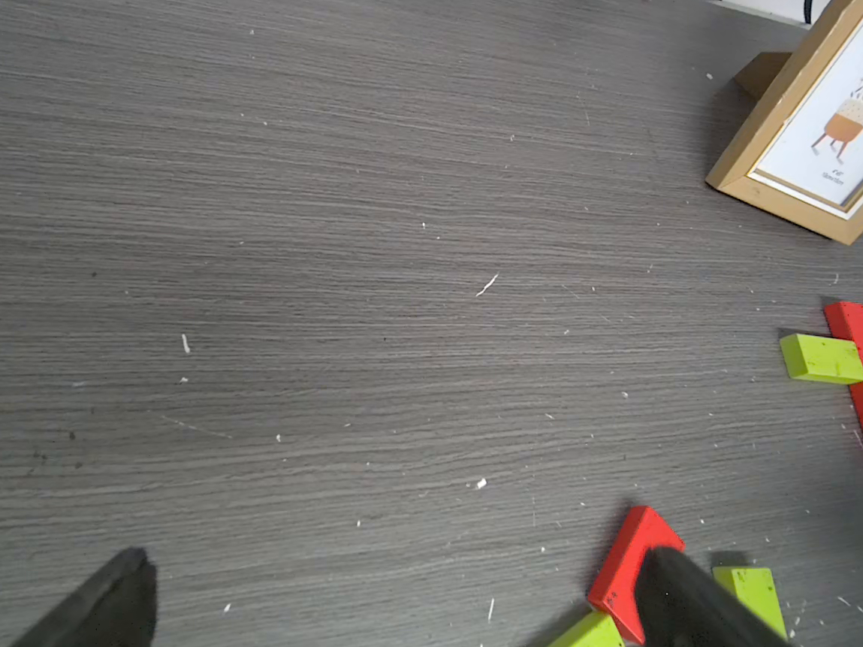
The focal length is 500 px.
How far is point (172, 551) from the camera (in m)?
0.230
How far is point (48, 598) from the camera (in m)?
0.212
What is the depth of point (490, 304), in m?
0.328
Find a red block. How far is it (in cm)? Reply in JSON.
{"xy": [617, 570], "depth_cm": 27.1}
